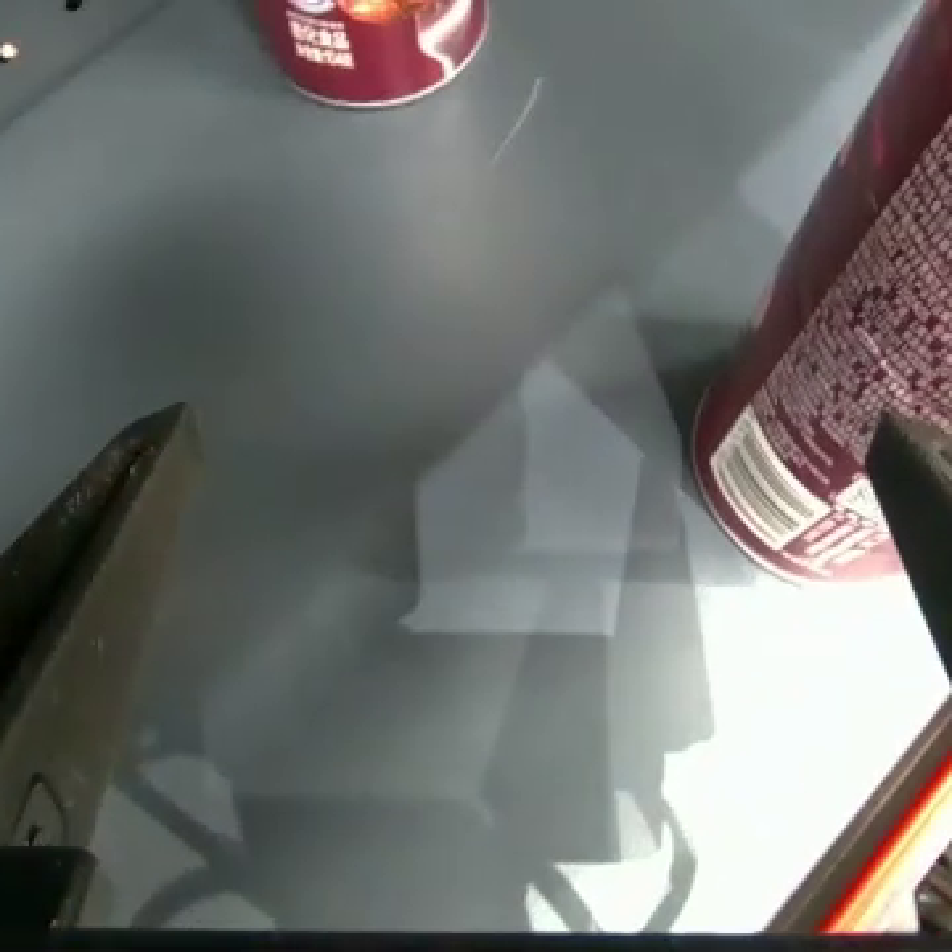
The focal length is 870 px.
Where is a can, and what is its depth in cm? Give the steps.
Location: (368, 54)
Endpoints: (273, 54), (474, 54)
Apparent size = 474 − 273 = 201 px
True size ≈ 5.5 cm
Distance from the camera = focal length × true size / apparent size = 870 × 5.5 / 201 = 23.8 cm
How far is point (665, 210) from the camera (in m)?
0.23
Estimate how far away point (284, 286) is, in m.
0.23
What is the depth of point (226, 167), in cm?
23.7
